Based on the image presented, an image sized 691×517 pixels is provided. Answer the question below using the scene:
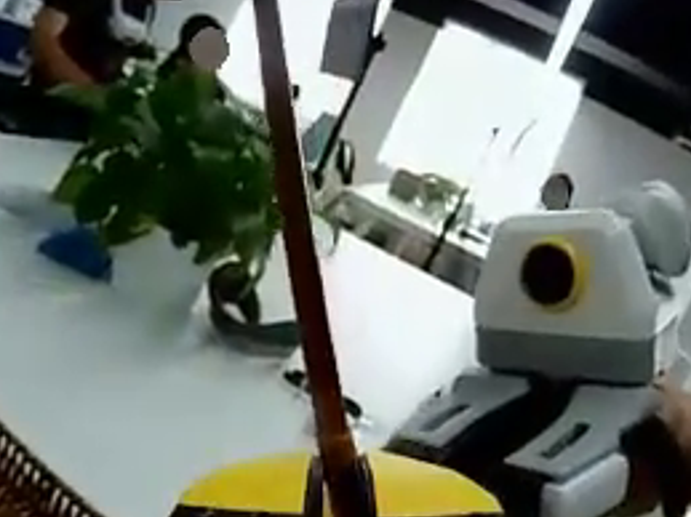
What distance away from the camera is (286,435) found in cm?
63.2

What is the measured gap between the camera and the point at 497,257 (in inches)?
8.28

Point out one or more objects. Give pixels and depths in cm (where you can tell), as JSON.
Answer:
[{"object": "long brown utensil", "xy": [281, 99]}, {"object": "basket", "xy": [30, 462], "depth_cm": 33.6}]

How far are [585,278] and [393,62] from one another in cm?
519.1

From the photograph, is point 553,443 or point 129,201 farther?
point 129,201

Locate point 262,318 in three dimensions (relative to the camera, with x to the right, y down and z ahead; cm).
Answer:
(-13.4, 10.0, 91.4)

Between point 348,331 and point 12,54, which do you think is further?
point 12,54

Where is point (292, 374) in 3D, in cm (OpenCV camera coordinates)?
(-7.3, 16.1, 76.3)

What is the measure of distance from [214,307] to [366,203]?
2610 mm

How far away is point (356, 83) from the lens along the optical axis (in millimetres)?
2035

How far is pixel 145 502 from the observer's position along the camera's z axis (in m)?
0.42

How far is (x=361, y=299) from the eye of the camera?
1.30 m

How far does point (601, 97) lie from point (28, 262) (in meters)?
4.98

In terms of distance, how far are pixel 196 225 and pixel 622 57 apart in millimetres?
4426

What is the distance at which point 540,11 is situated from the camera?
424.7 cm

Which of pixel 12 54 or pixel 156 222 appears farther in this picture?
pixel 12 54

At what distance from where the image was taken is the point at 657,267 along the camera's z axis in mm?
191

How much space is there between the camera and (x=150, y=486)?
44.4 centimetres
